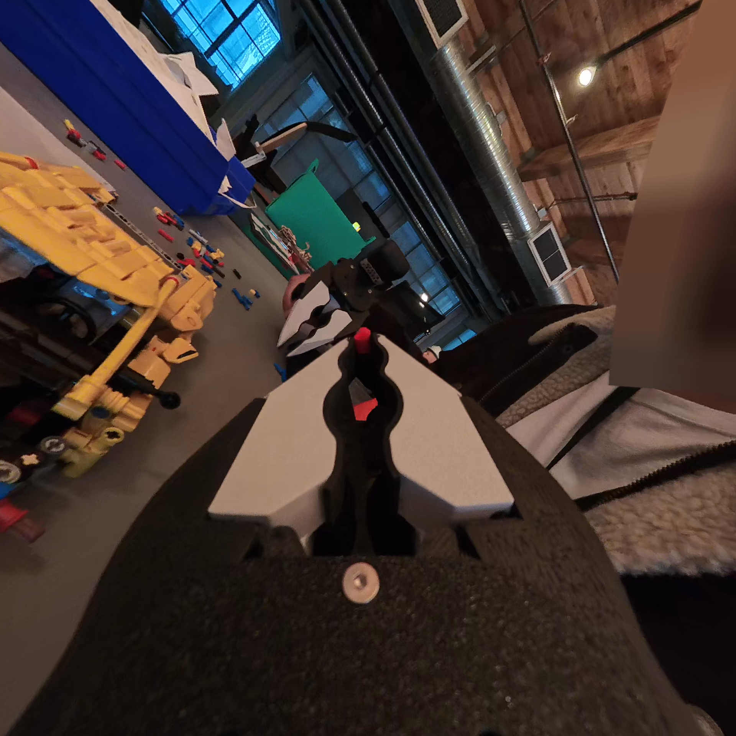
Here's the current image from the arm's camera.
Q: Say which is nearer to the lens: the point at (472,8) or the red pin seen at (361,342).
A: The red pin seen at (361,342).
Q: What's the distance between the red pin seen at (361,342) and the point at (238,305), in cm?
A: 31.3 cm.
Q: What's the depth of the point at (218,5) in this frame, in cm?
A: 474.8 cm.
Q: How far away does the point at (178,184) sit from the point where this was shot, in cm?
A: 41.0 cm.
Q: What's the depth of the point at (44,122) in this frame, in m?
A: 0.297 m.
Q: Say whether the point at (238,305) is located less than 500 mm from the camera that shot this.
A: Yes.
